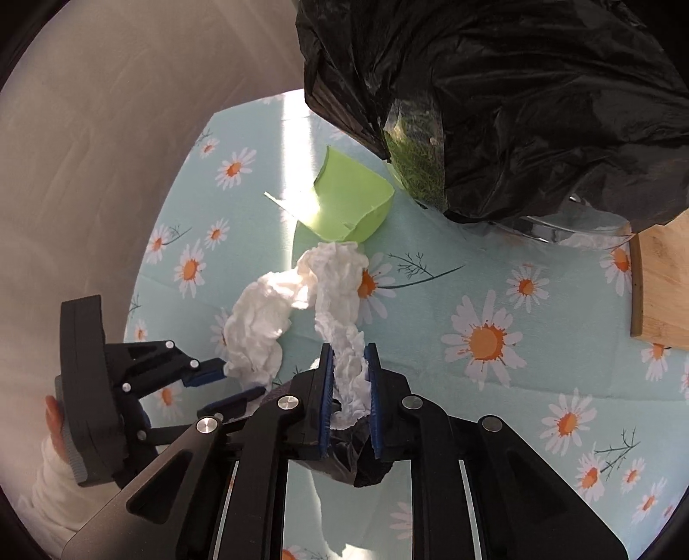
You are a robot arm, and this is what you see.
Q1. camera to pixel (504, 312) longer than camera to pixel (334, 474)? Return a boolean.
A1. True

Q2. Depth to pixel (176, 306), please.
A2. Approx. 10.5 inches

Q3. Guess how far pixel (368, 96) is from the lens.
A3. Approx. 3.5 inches

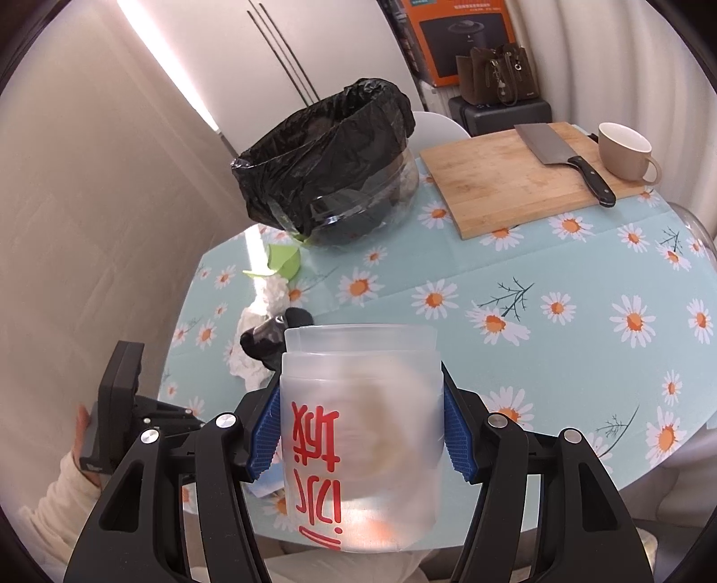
Q4. camera to pixel (265, 479) longer than camera to pixel (175, 193)? Return a boolean.
A4. False

Q5. Depth to pixel (414, 380), please.
A5. Approx. 3.4 inches

Q6. Guess how far pixel (144, 373) is from the lens.
A6. Approx. 22.3 inches

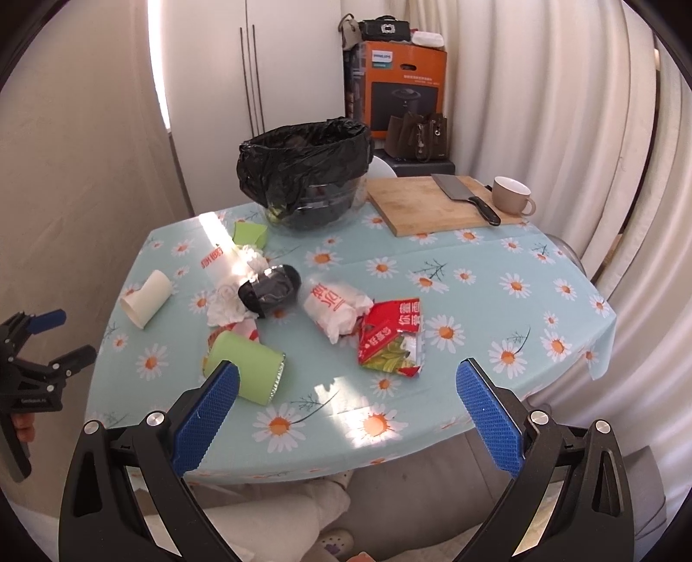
Q7. camera to pixel (454, 155) longer than camera to pixel (436, 242)? Return a boolean.
A7. True

Q8. Depth to pixel (325, 142), please.
A8. Approx. 21.6 inches

Q9. Guess how far pixel (313, 185) is from the lens.
A9. Approx. 15.9 inches

